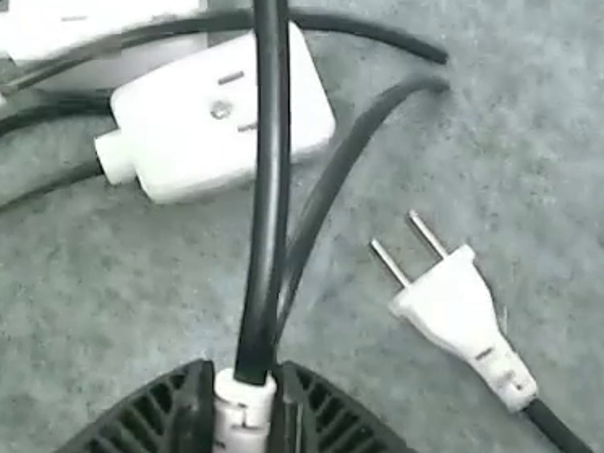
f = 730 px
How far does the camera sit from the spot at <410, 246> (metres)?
0.21 meters.
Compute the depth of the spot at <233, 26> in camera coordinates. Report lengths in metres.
0.22 meters.
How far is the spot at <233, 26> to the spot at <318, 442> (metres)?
0.14 meters.
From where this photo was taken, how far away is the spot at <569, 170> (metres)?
0.22 meters.
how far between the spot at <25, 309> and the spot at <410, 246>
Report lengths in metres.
0.11 meters.
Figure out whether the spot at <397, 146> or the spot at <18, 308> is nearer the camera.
The spot at <18, 308>.
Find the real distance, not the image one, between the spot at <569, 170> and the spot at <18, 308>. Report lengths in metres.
0.16 meters.
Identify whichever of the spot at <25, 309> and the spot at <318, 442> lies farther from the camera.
The spot at <25, 309>.
